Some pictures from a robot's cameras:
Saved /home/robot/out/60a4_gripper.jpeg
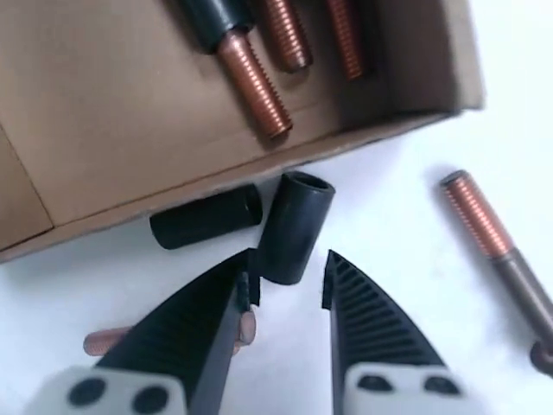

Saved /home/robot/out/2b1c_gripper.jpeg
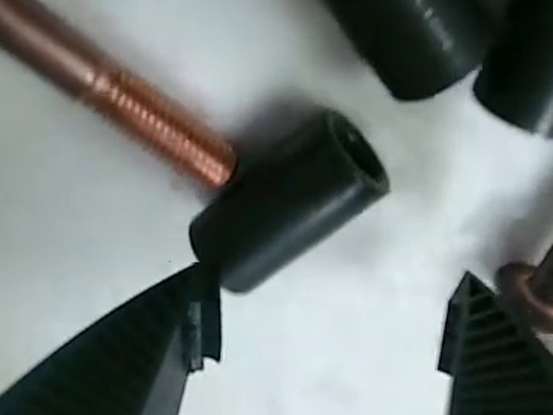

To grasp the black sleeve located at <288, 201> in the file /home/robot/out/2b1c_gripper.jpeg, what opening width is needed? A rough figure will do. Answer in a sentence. The width of the black sleeve located at <288, 201> in the file /home/robot/out/2b1c_gripper.jpeg is 17 mm.
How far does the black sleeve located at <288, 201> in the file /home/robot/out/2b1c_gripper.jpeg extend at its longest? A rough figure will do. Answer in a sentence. In real life, the black sleeve located at <288, 201> in the file /home/robot/out/2b1c_gripper.jpeg is about 37 mm long.
